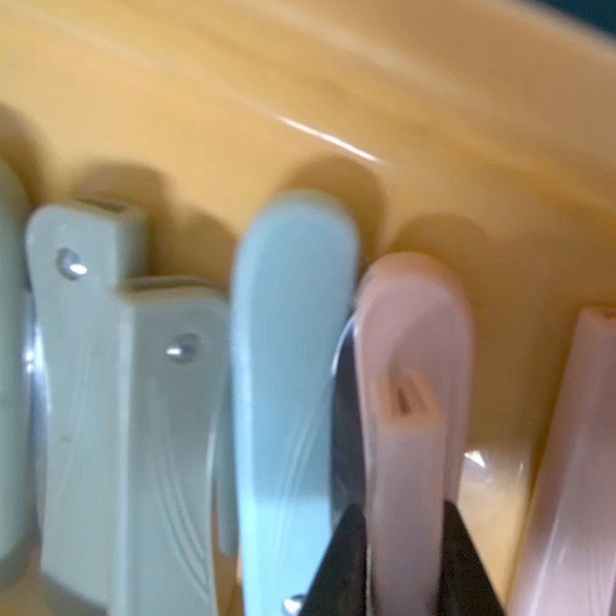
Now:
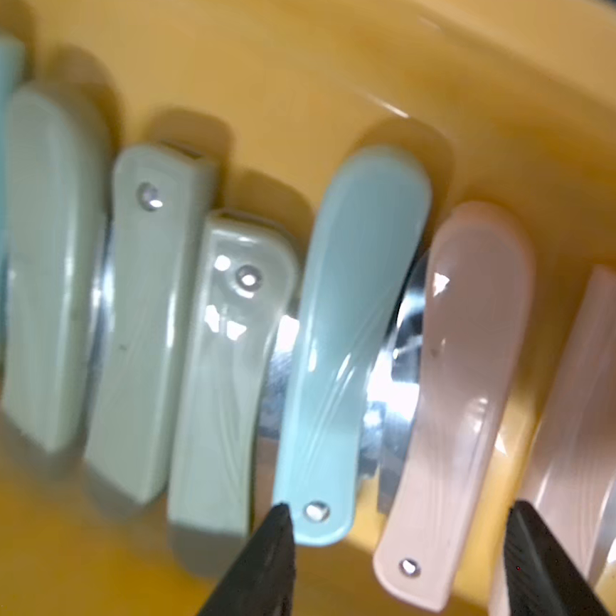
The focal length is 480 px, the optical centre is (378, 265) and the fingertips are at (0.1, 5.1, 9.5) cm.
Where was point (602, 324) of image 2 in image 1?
[594, 374]
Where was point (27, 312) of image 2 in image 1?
out of view
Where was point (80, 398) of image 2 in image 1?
[23, 496]
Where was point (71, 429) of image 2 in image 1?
[16, 532]
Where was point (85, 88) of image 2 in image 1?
out of view
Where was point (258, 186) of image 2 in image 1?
[205, 232]
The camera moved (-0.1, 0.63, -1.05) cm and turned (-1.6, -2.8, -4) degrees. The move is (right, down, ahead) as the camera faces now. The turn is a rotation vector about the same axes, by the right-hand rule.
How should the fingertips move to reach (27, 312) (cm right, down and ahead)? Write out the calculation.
In image 1: out of view, so can't triangulate
Estimated depth ~ 11.5 cm
Right of the camera = (x - centre x) * depth / focal length = (27 - 378) * 11.5 / 480 = -8.4 cm
Down from the camera = (y - centre y) * depth / focal length = (312 - 265) * 11.5 / 480 = 1.1 cm
Offset = (right, down, depth) - fingertips = (-8.4, 1.1, 11.5) - (0.1, 5.1, 9.5) = (-8.5, -4.0, 2.0) cm
Between the fingers? no
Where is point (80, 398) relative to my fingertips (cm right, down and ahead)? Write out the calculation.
In image 1: (23, 496)
Lens distortion: small, but non-square pixels can throw off triangulation
Estimated depth ~ 12.3 cm
Right of the camera ~ -7.7 cm
Down from the camera ~ 3.2 cm
Offset = (right, down, depth) - fingertips = (-7.7, 3.2, 12.3) - (0.1, 5.1, 9.5) = (-7.8, -1.9, 2.8) cm
Between the fingers? no
